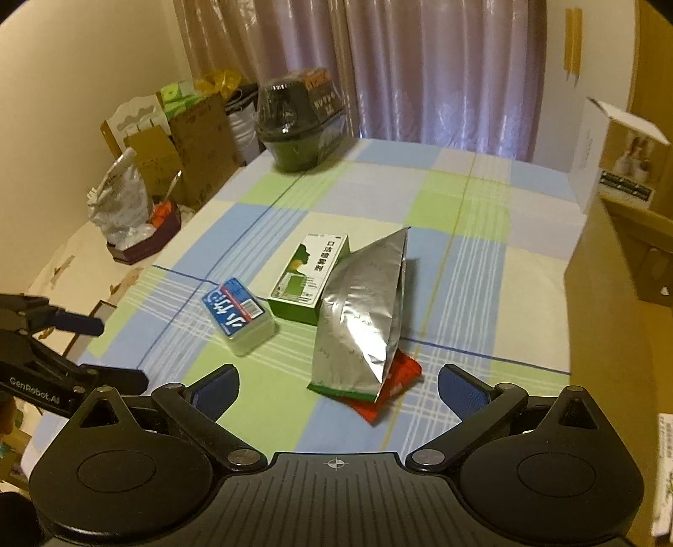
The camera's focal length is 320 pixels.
the silver pouch seen at (x=362, y=312) measured width: 2.8 in
sensor-to-silver pouch seen at (x=362, y=312) distance: 10.4 in
distance from the table seen at (x=463, y=219) to the silver pouch seen at (x=362, y=312): 9.4 in
distance from camera to the table seen at (x=463, y=219): 15.9 in
